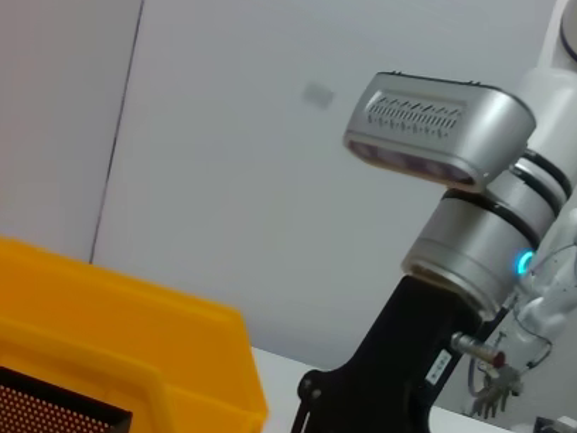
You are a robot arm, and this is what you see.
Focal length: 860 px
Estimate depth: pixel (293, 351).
36.4 inches.
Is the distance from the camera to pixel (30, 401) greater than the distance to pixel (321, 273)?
Nope.
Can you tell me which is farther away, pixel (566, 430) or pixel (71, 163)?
Pixel (566, 430).
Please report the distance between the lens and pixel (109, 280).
22.0 inches.
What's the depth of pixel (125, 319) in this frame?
21.9 inches.
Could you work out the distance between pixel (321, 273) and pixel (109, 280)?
15.1 inches.
